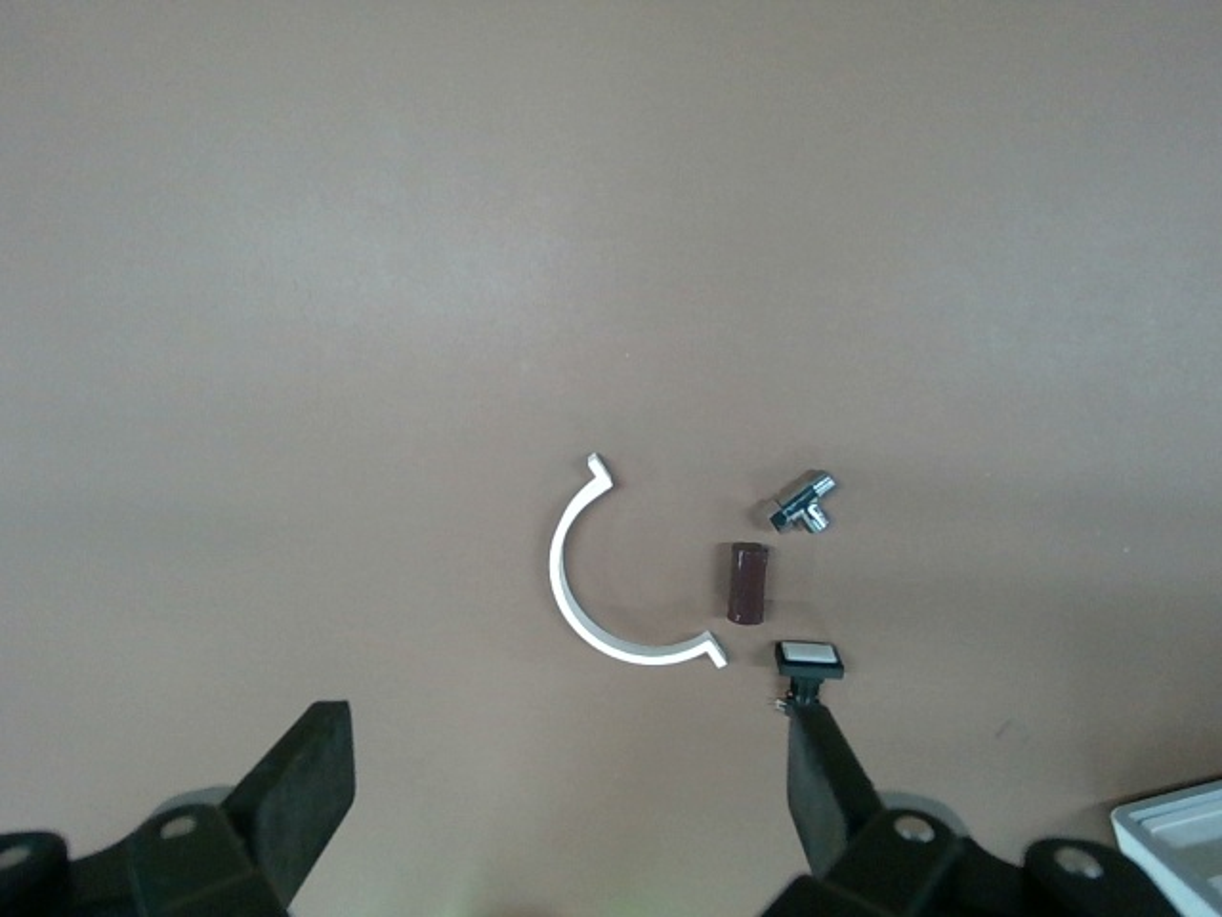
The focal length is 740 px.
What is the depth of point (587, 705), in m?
0.633
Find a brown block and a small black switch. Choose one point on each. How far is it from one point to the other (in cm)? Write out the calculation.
Brown block: at (743, 583), depth ≈ 58.6 cm
Small black switch: at (806, 661), depth ≈ 58.5 cm
Difference in the image plane ≈ 8.0 cm
Depth difference = 58.6 − 58.5 = 0.1 cm
Total distance = √(difference in the image plane² + depth difference²) = √(8.0² + 0.1²) = 8.0 cm
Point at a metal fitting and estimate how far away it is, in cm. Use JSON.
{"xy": [806, 501], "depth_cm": 58.1}
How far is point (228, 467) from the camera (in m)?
0.617
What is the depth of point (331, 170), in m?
0.575
